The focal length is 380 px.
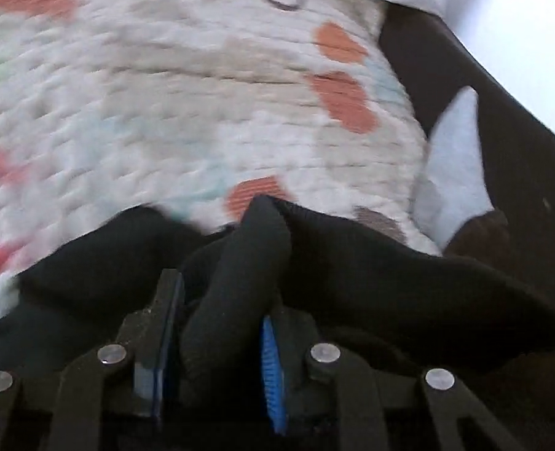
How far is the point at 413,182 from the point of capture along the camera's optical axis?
41.6cm

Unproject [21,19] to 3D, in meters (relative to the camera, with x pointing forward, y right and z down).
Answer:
(0.199, -0.183, -0.148)

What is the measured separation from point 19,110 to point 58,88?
0.110 ft

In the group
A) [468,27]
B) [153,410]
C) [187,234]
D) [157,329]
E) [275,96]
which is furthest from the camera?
[468,27]

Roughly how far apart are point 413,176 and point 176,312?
1.243ft

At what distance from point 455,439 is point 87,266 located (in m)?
0.16

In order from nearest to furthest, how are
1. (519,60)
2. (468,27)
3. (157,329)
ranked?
1. (157,329)
2. (519,60)
3. (468,27)

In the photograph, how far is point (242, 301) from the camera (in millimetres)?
99

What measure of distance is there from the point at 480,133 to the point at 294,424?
477 millimetres

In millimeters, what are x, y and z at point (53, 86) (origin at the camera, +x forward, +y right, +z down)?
(206, -146, -90)

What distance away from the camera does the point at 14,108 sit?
183mm

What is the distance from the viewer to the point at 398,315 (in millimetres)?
139

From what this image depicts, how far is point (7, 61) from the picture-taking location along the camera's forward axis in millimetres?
186

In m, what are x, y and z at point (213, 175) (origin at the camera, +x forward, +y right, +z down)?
(0.264, -0.045, -0.035)

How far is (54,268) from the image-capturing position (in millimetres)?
157

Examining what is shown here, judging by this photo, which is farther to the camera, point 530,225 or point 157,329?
point 530,225

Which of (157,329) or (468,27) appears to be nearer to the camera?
(157,329)

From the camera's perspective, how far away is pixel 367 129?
0.38 m

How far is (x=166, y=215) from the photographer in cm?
20.9

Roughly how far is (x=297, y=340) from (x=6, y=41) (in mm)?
262

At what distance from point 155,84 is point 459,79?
42.3cm

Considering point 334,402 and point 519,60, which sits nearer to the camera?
point 334,402

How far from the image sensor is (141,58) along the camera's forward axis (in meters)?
0.26
